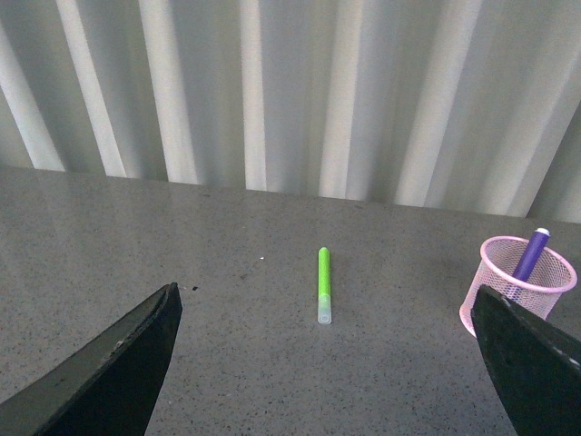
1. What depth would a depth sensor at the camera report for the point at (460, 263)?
53.2 centimeters
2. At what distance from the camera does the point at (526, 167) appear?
61.1 centimeters
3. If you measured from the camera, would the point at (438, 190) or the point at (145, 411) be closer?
the point at (145, 411)
